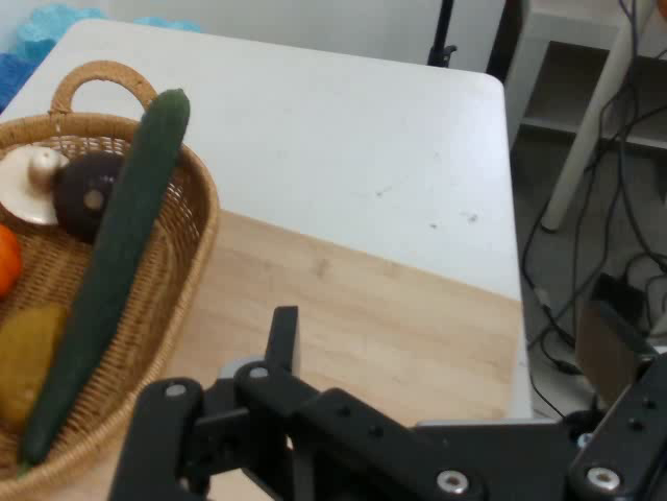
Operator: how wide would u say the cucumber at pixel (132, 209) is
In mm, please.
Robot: 34 mm
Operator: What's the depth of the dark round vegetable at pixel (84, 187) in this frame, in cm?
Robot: 53.3 cm
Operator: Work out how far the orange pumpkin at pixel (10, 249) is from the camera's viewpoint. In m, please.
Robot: 0.523 m
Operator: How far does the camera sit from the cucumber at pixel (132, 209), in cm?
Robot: 49.6 cm
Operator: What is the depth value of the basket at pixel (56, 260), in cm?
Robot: 57.3 cm
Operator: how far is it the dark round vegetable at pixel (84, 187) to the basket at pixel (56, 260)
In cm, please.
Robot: 8.5 cm
